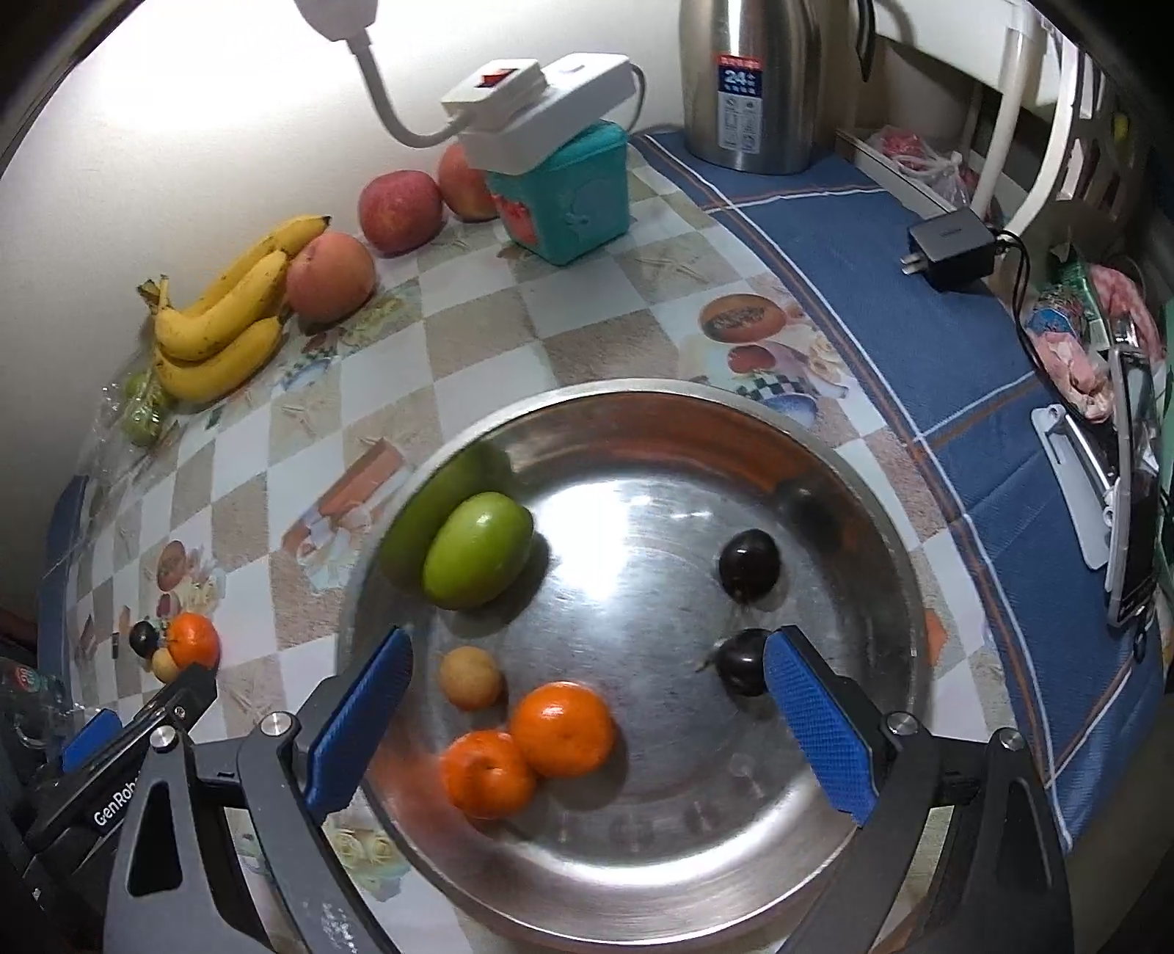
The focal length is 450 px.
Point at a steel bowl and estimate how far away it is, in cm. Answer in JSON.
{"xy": [703, 826], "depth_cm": 14.4}
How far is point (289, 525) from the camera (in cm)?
22.9
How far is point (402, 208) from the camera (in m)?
0.276
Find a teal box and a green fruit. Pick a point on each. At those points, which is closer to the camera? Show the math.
Teal box: at (564, 207), depth ≈ 22.8 cm
Green fruit: at (478, 551), depth ≈ 17.0 cm
Depths: 17.0 < 22.8
Answer: green fruit
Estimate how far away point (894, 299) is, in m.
0.226
